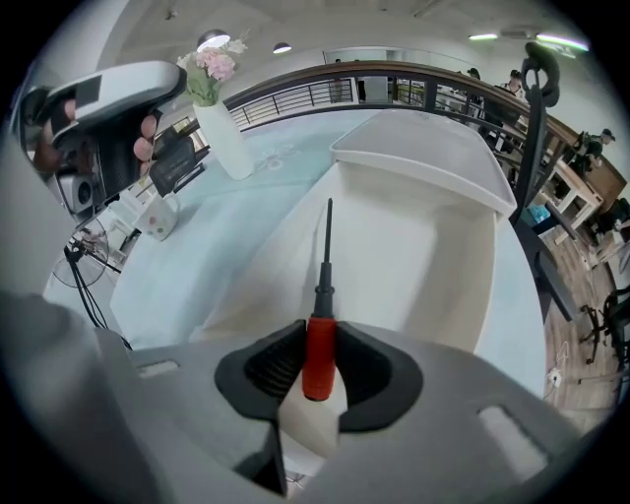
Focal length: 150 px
(1) Find a screwdriver. Give the pixel, then the depth in mm. If something is missing from the image, reply "can't see it".
Solution: x=317, y=347, 100 mm
